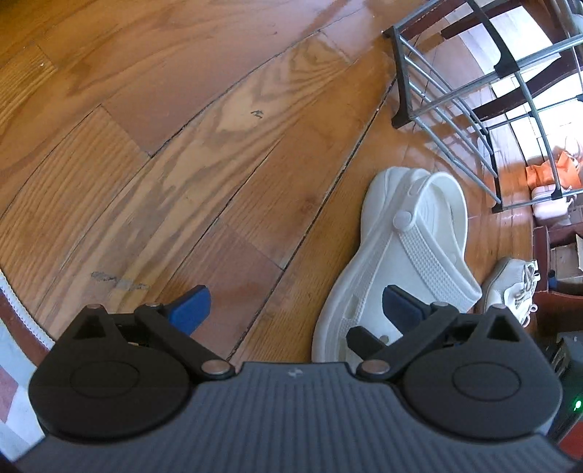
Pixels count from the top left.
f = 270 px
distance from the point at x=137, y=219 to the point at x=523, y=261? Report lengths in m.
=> About 0.685 m apart.
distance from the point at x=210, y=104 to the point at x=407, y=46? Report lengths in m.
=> About 0.429 m apart.
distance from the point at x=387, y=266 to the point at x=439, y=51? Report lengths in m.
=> About 0.795 m apart.
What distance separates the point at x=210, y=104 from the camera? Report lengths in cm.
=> The depth is 21.1 cm.
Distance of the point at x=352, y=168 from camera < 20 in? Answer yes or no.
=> yes
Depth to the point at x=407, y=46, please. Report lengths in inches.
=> About 16.0 in from the camera.
